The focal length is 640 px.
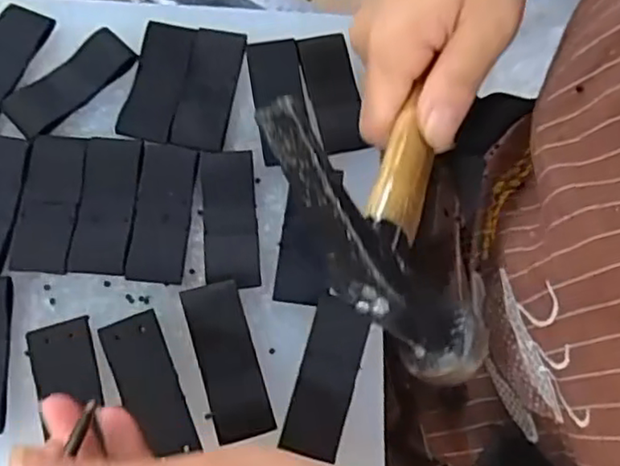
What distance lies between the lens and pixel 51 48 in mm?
324

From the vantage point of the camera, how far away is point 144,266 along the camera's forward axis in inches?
11.35

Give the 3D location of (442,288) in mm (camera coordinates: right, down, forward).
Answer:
(72, 30, 350)

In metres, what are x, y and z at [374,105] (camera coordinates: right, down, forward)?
(0.027, -0.054, 0.273)

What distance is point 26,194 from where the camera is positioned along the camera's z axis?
296mm

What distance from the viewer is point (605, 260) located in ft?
0.721

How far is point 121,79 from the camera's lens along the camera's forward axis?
0.319 meters

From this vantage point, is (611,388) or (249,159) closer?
(611,388)

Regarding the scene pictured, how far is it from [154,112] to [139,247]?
0.068 metres

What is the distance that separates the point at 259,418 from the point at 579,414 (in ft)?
0.418

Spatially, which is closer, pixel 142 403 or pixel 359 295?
pixel 359 295

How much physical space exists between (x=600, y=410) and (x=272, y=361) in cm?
13.2

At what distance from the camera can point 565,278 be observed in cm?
23.7

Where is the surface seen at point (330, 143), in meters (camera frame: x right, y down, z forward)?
(0.010, -0.043, 0.311)

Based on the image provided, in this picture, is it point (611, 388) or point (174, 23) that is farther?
point (174, 23)

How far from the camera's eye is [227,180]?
30.5 cm

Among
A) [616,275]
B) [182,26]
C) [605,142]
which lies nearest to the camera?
[616,275]

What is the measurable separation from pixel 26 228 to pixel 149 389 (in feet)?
0.308

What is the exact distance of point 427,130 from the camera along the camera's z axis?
0.258 m

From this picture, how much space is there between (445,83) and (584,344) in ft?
0.376

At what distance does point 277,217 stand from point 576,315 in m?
0.136

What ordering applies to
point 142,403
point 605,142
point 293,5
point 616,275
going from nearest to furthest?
point 616,275 < point 605,142 < point 142,403 < point 293,5

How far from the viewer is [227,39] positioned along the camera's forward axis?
327mm
